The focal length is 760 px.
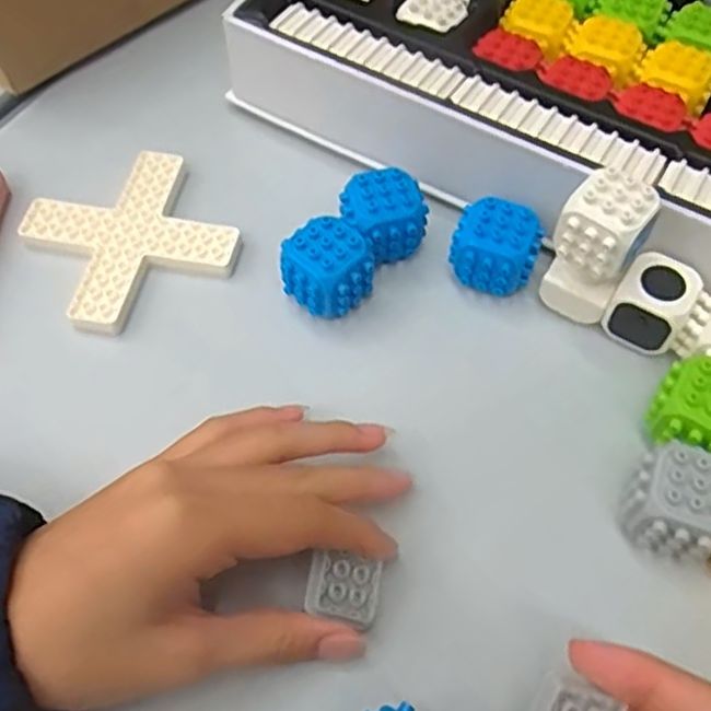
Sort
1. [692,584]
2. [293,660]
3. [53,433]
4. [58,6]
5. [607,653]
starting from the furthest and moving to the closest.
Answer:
[58,6] > [53,433] > [692,584] > [293,660] > [607,653]

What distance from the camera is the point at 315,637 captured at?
10.23 inches

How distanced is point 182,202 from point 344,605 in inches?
8.50

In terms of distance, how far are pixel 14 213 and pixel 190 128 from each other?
0.333ft

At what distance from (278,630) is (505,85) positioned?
0.836 ft

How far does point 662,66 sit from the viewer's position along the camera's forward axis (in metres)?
0.368

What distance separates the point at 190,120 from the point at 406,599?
0.275 meters

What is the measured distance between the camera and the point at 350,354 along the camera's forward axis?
0.341 metres

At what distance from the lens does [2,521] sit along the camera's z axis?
25.1 centimetres

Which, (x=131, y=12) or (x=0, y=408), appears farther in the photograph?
(x=131, y=12)

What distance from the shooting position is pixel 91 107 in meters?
0.422

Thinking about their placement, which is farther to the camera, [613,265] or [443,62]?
[443,62]

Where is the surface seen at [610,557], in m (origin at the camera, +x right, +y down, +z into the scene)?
(0.099, 0.078, 0.292)

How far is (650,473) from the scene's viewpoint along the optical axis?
0.905 feet

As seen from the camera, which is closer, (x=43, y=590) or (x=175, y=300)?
(x=43, y=590)

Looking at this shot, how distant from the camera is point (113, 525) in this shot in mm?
238

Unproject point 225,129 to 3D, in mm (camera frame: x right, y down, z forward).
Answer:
(-70, -122, 409)

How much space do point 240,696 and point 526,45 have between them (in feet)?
1.030

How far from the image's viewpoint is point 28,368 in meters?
0.336

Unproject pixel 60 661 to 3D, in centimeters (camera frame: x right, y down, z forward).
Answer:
(-8.8, 9.2, 22.7)

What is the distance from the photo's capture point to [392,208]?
33.4 centimetres

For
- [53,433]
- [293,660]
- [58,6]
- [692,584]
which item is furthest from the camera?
[58,6]

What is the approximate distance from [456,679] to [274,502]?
0.092 meters
